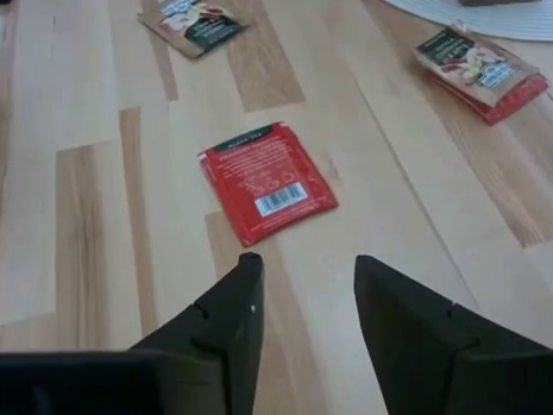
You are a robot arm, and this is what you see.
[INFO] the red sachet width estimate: 65 mm
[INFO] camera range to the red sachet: 241 mm
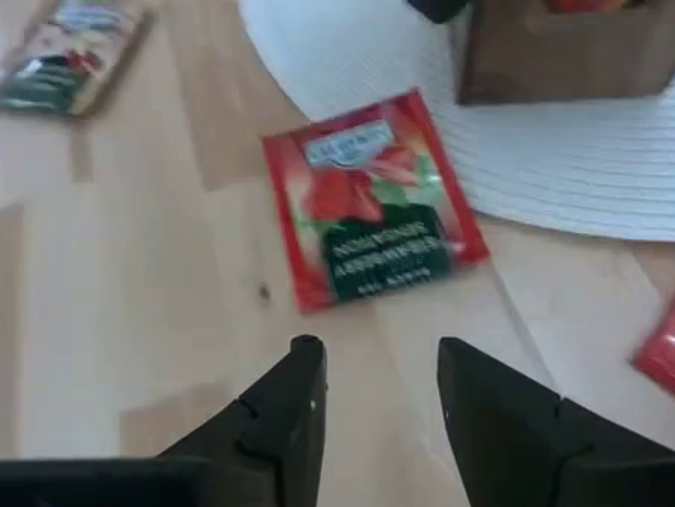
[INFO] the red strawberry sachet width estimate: 66 mm
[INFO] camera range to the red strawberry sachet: 175 mm
